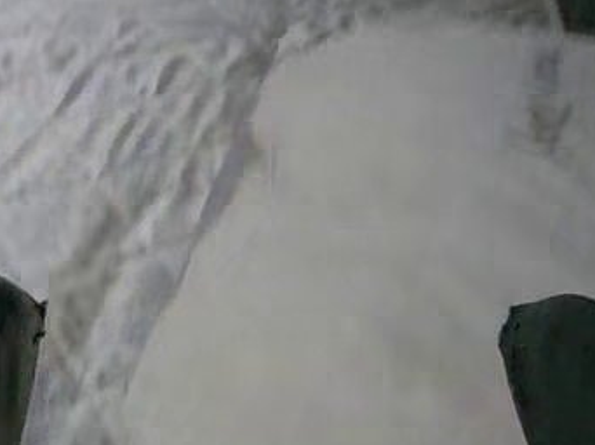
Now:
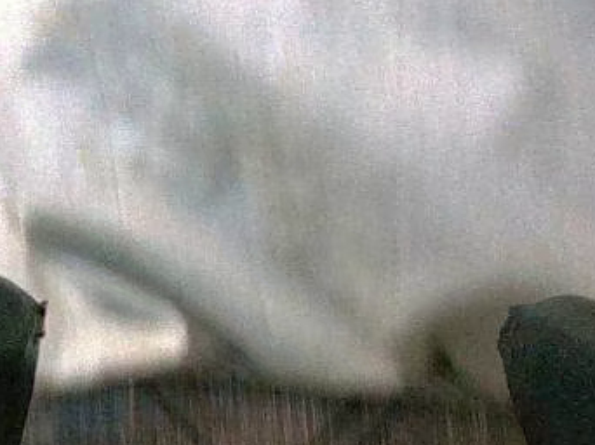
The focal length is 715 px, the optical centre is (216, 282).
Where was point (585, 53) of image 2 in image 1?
out of view
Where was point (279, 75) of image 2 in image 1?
out of view
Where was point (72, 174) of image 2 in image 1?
out of view
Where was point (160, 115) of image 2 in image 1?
out of view
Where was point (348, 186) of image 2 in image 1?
out of view
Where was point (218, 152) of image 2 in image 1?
out of view
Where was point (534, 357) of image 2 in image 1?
on the gripper
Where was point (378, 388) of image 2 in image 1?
out of view
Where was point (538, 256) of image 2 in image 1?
out of view
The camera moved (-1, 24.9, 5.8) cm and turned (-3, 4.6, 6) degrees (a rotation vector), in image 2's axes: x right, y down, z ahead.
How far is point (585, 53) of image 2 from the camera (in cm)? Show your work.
Same point in image 1: out of view, so can't triangulate
Depth by eye ≈ 11.8 cm
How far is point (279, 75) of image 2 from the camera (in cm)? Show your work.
Same point in image 1: out of view, so can't triangulate
Depth by eye ≈ 13.1 cm
